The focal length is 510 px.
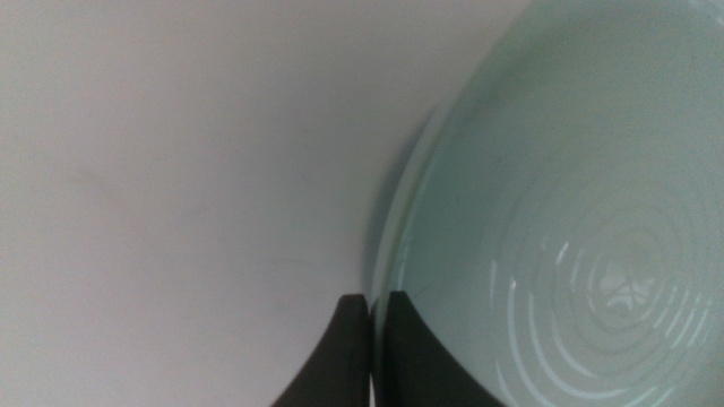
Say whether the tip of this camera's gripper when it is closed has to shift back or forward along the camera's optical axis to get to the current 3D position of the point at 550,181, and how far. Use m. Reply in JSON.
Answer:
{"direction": "forward", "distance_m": 0.019}

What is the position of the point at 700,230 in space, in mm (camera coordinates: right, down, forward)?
(104, 8, 157)

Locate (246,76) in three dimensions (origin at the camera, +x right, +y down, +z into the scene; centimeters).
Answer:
(-4.8, -5.2, 21.1)

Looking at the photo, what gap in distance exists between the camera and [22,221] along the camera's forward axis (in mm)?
189

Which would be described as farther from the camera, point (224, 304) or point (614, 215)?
point (224, 304)

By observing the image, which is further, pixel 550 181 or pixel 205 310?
pixel 205 310

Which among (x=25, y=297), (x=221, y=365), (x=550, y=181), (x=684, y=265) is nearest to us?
(x=550, y=181)

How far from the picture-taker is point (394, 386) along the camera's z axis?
9.3 centimetres

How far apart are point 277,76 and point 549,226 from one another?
0.425 feet

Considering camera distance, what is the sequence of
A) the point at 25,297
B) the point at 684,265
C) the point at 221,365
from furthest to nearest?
the point at 221,365 > the point at 25,297 > the point at 684,265

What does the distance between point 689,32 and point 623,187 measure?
44mm

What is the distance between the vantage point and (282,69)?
217 millimetres

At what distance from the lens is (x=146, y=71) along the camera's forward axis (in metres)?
0.199

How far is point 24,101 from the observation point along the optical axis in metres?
0.187

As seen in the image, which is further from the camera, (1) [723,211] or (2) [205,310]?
(2) [205,310]

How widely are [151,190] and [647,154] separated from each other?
6.79 inches

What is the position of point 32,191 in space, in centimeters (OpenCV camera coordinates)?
(-12.1, -0.4, 18.9)

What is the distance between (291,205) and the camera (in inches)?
8.76

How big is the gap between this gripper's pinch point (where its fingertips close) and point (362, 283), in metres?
0.113

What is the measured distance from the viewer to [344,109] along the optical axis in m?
0.229

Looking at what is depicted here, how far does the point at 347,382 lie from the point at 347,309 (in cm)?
2.8

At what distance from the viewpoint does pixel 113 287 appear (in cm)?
20.0

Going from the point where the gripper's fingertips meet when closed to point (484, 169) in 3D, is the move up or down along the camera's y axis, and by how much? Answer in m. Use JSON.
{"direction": "up", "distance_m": 0.040}

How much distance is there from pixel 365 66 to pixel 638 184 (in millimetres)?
128

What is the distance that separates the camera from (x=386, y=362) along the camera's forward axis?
0.102 m

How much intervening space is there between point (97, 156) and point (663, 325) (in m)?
0.206

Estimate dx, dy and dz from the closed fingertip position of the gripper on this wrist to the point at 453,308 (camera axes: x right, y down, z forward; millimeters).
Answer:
(20, -3, 18)
